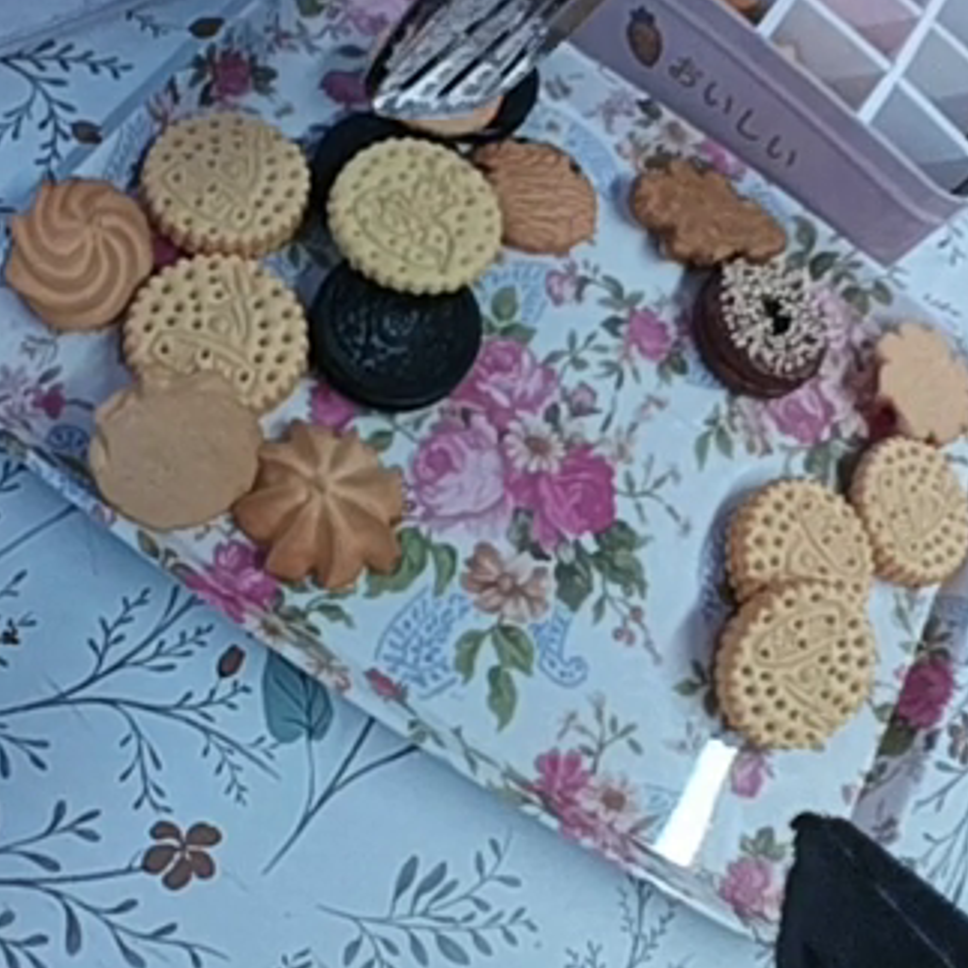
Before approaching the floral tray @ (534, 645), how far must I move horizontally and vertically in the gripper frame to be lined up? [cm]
right: 4.2 centimetres and down: 8.8 centimetres
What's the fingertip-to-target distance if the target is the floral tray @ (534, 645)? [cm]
17.0 centimetres
